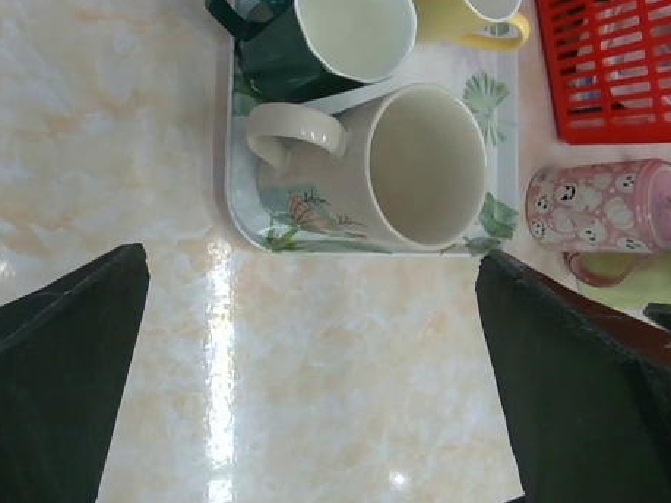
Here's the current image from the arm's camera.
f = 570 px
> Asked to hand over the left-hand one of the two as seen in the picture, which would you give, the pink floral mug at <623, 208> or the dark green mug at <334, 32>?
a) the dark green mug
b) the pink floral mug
a) the dark green mug
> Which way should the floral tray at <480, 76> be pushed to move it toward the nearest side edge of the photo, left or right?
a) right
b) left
a) right
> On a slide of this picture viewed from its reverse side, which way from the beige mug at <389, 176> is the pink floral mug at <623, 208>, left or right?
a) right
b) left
b) left
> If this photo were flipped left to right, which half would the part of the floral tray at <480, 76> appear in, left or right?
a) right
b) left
b) left
